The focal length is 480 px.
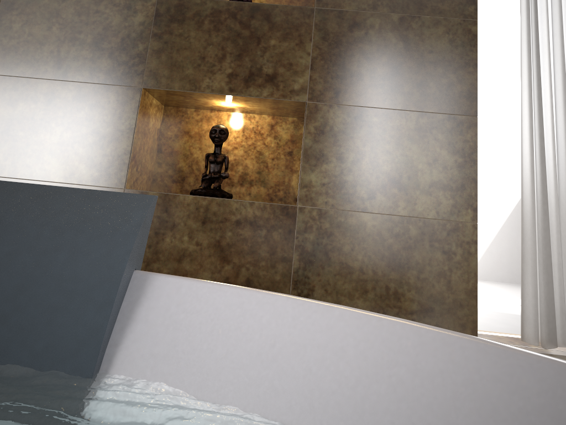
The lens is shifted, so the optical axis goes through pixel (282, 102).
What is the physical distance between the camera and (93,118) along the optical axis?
167 centimetres

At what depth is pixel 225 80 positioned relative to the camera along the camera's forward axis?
66.7 inches

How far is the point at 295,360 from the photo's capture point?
590 mm

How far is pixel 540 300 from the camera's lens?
1.44 metres

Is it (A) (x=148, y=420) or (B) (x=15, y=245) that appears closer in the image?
(A) (x=148, y=420)

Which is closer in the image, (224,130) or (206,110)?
(224,130)

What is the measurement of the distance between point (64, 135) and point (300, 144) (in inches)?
34.4

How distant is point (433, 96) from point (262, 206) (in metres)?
0.70

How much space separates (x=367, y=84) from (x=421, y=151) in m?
0.29

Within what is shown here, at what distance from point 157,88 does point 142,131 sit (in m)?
0.17

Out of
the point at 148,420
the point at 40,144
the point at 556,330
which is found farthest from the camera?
the point at 40,144

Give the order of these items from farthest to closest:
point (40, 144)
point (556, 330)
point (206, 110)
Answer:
point (206, 110) → point (40, 144) → point (556, 330)

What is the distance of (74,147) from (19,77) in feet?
1.13

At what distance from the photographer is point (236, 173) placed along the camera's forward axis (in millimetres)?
1902

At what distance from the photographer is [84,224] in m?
0.79

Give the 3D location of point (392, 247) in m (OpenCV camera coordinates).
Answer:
(0.35, 0.47, 1.55)

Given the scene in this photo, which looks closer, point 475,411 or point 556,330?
point 475,411

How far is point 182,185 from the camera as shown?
6.22ft

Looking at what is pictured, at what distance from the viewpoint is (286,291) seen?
1.52 metres

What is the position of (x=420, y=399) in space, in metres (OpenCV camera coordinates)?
(0.14, 0.30, 0.49)

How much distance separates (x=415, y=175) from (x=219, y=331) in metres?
1.08

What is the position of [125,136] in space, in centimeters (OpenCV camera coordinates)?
(-55, 12, 166)

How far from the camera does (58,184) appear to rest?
1.62 m
